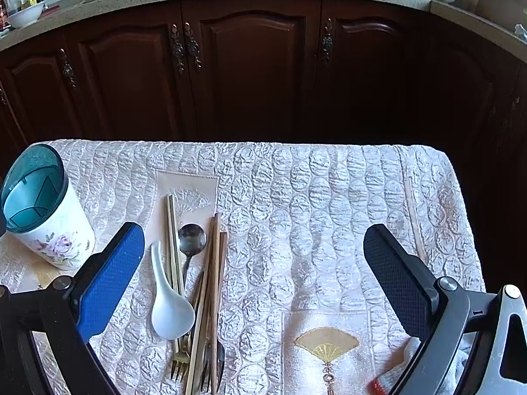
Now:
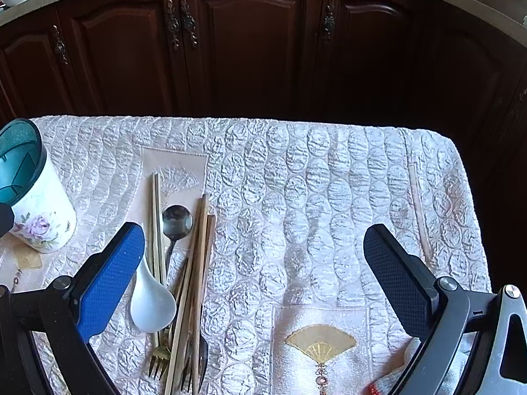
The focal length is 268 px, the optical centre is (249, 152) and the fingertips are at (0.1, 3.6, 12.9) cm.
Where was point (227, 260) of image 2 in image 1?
[239, 272]
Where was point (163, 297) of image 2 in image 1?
[181, 307]
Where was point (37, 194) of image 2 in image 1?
[61, 215]
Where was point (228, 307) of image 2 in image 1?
[242, 315]
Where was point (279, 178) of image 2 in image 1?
[284, 197]
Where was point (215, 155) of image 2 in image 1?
[225, 177]
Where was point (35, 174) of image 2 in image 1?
[59, 197]
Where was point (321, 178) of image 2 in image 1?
[322, 195]
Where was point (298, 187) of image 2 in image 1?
[302, 204]
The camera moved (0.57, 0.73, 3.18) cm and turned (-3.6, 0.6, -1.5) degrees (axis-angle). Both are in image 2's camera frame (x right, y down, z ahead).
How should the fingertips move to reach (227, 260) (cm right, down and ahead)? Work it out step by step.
Match in image 1: (239, 272)
Lens distortion: small
Without the rotation = (239, 272) rotated by (3.6, -0.6, 1.5) degrees = (234, 252)
Parallax in y = 252 − 260 = -8 px, too small to triangulate
Estimated depth ≈ 27.8 cm
Right of the camera ≈ -2.4 cm
Down from the camera ≈ 11.9 cm
From the fingertips = (right, down, depth) − fingertips = (-2.4, 11.9, 27.8) − (0.1, 3.6, 12.9) = (-2.5, 8.3, 14.9) cm
Between the fingers? no
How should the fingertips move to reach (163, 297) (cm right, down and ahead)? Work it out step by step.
Match in image 1: (181, 307)
Lens distortion: too large to triangulate
Estimated depth ≈ 23.2 cm
Right of the camera ≈ -8.8 cm
Down from the camera ≈ 14.6 cm
From the fingertips = (right, down, depth) − fingertips = (-8.8, 14.6, 23.2) − (0.1, 3.6, 12.9) = (-8.9, 11.0, 10.3) cm
Between the fingers? no
